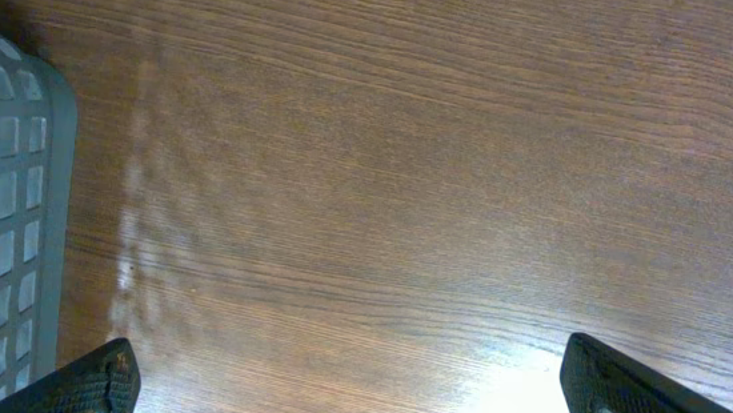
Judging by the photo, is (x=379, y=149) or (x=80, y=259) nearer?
(x=379, y=149)

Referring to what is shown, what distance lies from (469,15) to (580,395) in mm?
254

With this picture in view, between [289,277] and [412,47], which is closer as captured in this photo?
[412,47]

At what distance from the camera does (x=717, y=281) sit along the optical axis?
1.006 ft

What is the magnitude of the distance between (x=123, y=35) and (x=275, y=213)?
16.4 centimetres

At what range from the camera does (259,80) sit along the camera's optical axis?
0.298m

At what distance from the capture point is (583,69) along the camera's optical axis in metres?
0.284

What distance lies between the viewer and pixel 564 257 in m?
0.310

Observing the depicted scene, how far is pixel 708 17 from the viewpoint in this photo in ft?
0.899

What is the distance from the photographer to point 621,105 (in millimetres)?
287

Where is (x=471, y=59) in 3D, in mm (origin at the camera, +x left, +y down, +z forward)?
(-69, -97, 287)

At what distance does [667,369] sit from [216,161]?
36.4cm

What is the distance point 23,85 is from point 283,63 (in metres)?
0.157

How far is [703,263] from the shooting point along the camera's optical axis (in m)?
0.305

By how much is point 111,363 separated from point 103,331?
1.039ft

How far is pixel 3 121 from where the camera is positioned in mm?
235

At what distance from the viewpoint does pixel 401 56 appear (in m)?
0.289

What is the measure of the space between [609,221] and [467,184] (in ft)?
0.334

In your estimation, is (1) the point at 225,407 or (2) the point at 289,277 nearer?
(2) the point at 289,277

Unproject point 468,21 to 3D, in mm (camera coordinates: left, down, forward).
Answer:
(-66, -120, 283)

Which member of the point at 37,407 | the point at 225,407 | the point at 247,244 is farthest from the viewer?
the point at 225,407

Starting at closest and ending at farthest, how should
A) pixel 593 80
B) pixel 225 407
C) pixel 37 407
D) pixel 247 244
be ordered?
pixel 37 407, pixel 593 80, pixel 247 244, pixel 225 407

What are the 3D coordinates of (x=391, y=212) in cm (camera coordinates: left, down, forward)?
(-1.7, 0.4, 31.1)
